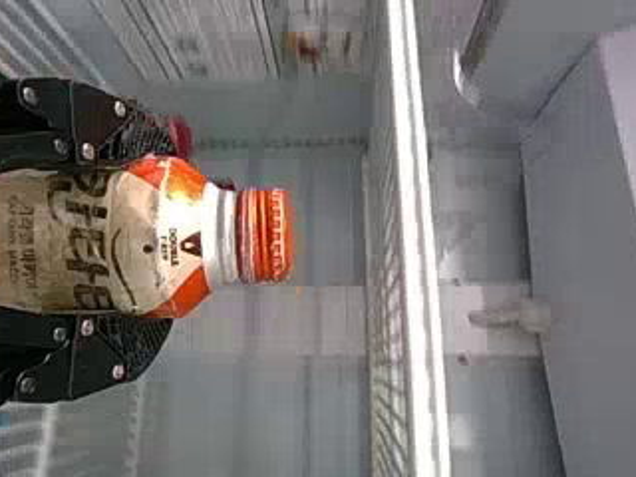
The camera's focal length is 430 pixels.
The bottle at <82, 239> — depth?
Answer:
148 millimetres.
If I'm looking through this camera, how far away is point <561, 271>?
Answer:
448 millimetres.
Tell me the distance from the camera to point <324, 84>.
Answer:
455 millimetres.
Compute the norm of the vector from the bottle at <82, 239> to point <366, 68>.
Answer:
353 millimetres.
Distance from point <215, 344> to point <233, 307>?
Answer:
50 millimetres.
What distance is there between point <561, 271> and point <324, 84>?
Answer:
314 millimetres.
depth of point <233, 307>
Answer:
536 millimetres.
Estimate the camera's range to point <392, 372>.
Answer:
336 millimetres.
